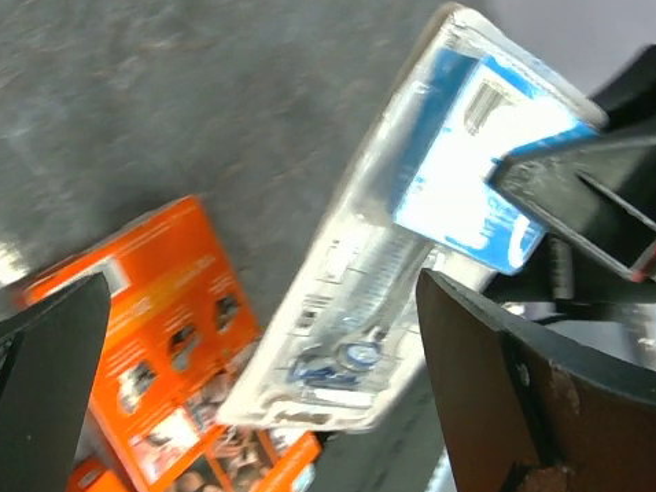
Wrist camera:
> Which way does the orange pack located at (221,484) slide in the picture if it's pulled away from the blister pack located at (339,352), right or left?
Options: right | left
left
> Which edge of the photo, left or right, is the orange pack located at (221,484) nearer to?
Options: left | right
left
